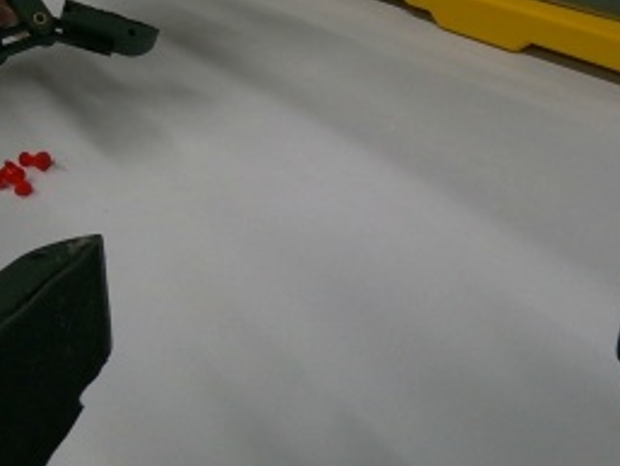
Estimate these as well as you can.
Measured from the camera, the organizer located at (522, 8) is 0.262 m away.
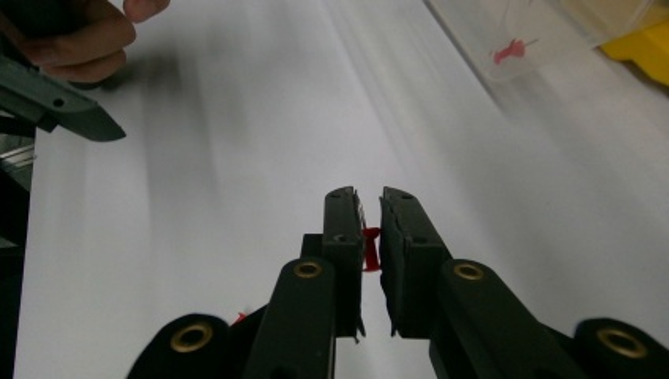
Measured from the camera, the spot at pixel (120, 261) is 0.185 m away.
